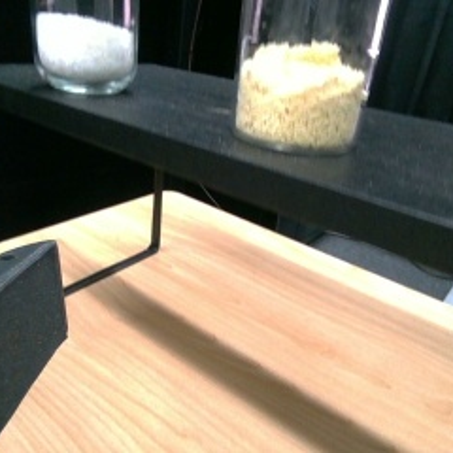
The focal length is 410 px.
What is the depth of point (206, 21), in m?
1.390
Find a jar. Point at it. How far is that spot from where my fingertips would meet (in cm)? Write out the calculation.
Where the fingertips would meet: at (256, 250), depth: about 11.2 cm
Jar: at (83, 29), depth: about 22.0 cm
Forward = object depth - fingertip depth = 22.0 - 11.2 = 10.8 cm
Right of the fingertips: about -8.4 cm
Down from the fingertips: about -11.3 cm
Distance = sqrt(forward^2 + right^2 + down^2) = sqrt(10.8^2 + (-8.4)^2 + (-11.3)^2) = 17.7 cm
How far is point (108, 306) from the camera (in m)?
0.406
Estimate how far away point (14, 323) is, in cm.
7.2
